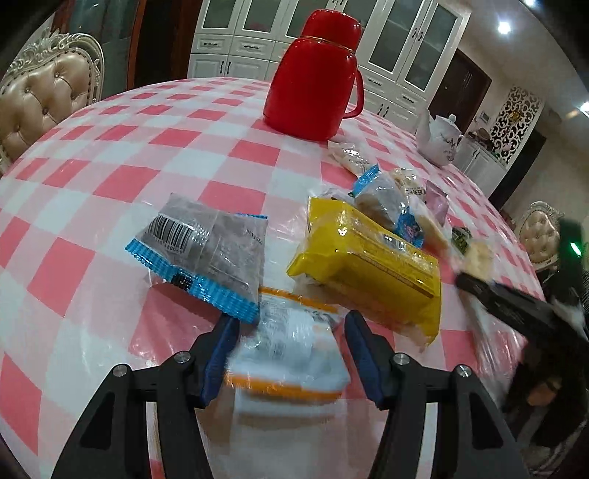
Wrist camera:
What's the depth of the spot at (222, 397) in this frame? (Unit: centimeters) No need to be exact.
About 10 cm
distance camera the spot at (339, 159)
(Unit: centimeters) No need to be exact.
About 30 cm
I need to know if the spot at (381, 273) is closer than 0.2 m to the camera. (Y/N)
Y
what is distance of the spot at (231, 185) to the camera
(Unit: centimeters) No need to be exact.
About 20 cm
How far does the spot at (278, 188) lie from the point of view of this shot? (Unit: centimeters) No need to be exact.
About 22 cm
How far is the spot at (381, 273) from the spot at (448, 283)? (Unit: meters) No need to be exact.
About 0.14 m
